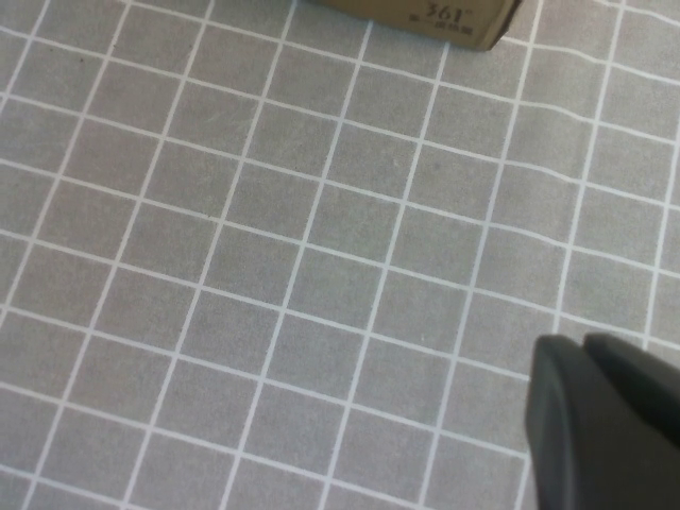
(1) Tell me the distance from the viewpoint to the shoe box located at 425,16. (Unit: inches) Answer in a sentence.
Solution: The shoe box located at 425,16 lies at roughly 14.6 in from the camera.
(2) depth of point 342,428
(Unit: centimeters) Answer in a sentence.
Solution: From the viewpoint of this photo, point 342,428 is 33.5 cm away.
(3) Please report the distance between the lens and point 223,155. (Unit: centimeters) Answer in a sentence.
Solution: Point 223,155 sits 37.0 cm from the camera.
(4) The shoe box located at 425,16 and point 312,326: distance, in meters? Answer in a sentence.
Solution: The estimated distance from point 312,326 to the shoe box located at 425,16 is 0.190 m.
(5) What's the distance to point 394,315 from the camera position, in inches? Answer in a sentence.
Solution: In this image, the depth of point 394,315 is roughly 13.7 in.
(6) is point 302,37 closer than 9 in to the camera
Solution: No
